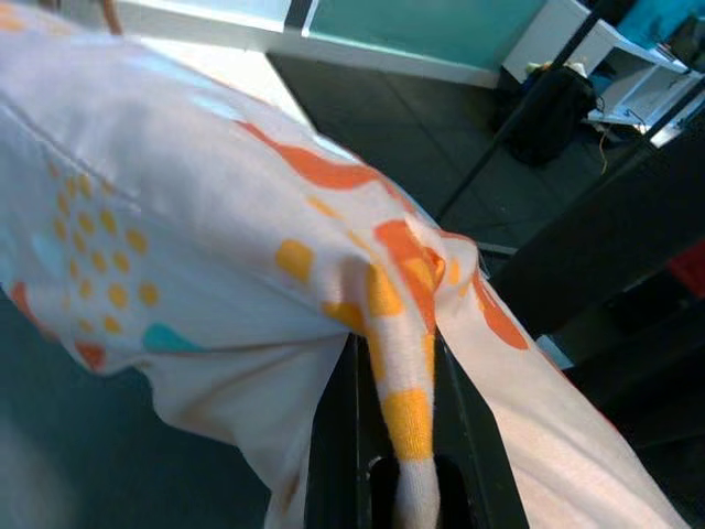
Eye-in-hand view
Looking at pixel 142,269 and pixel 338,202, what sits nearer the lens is pixel 338,202.
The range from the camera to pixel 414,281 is seventy-eight millimetres.
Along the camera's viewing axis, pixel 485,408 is seventy-two millimetres out.
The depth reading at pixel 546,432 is one hundred twenty millimetres.
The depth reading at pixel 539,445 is one hundred eighteen millimetres.
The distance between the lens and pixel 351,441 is sixty-five millimetres.
